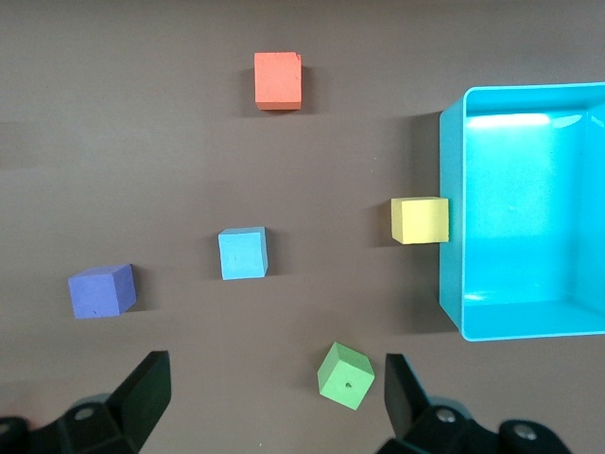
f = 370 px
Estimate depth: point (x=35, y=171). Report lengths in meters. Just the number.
0.531
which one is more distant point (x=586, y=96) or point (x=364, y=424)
point (x=364, y=424)
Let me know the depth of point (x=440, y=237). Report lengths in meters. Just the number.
0.500
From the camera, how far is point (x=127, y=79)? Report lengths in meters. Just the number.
0.517
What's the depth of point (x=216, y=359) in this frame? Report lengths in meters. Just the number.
0.579
